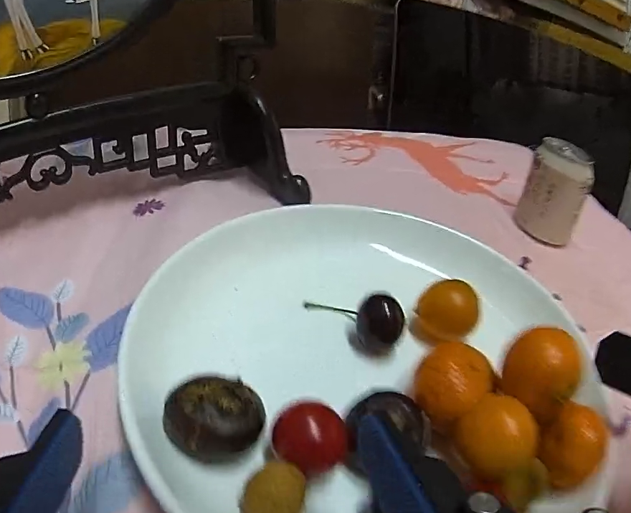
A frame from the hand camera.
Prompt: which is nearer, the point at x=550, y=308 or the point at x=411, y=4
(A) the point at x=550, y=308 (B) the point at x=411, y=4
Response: A

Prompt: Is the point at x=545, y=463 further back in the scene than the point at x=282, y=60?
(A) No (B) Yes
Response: A

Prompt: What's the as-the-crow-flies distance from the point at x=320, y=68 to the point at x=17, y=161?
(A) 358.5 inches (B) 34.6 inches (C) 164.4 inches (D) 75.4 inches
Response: B

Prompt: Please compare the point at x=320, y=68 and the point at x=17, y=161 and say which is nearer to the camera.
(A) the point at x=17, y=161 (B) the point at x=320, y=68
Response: A

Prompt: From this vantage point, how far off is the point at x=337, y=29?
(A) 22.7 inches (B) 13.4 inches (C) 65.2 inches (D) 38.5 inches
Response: D

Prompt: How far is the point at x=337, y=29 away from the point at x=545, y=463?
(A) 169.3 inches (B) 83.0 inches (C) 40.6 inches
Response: C

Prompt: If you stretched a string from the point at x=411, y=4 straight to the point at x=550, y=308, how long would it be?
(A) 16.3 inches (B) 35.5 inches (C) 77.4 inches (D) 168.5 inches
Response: B

